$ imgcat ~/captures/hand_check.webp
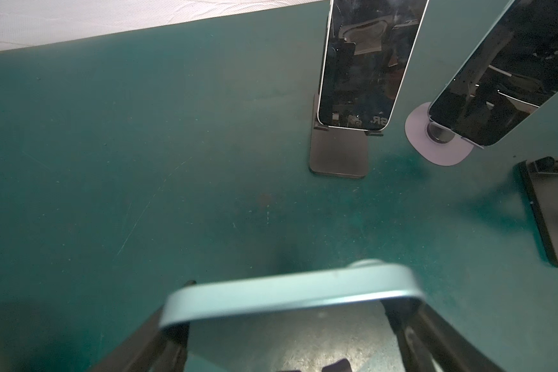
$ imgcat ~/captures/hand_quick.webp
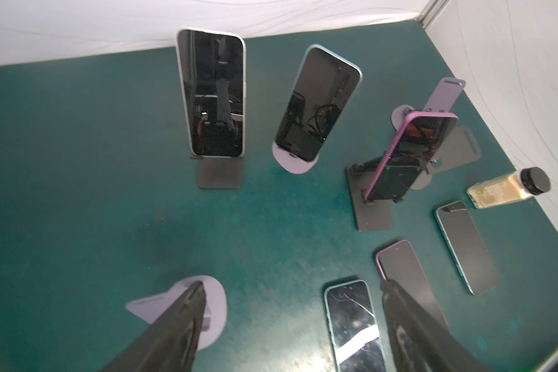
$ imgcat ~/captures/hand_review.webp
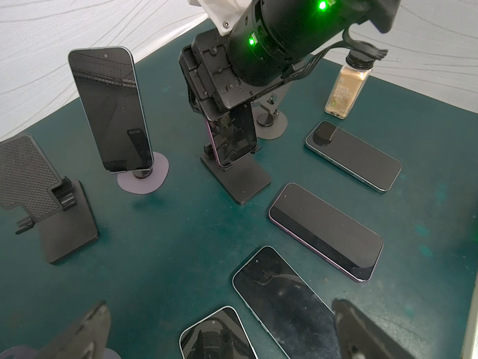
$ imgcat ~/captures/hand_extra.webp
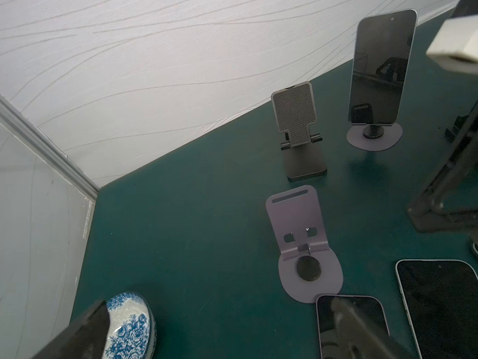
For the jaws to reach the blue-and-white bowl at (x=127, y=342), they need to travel 138 millimetres left, 270 millimetres down and 151 millimetres forward.
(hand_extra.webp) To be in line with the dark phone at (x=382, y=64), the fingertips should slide 247 millimetres right.
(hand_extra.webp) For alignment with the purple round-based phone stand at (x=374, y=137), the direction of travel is right.
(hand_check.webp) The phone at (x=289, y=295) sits 51 millimetres from the camera.
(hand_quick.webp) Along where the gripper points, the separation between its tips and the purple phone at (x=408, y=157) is 201 millimetres.
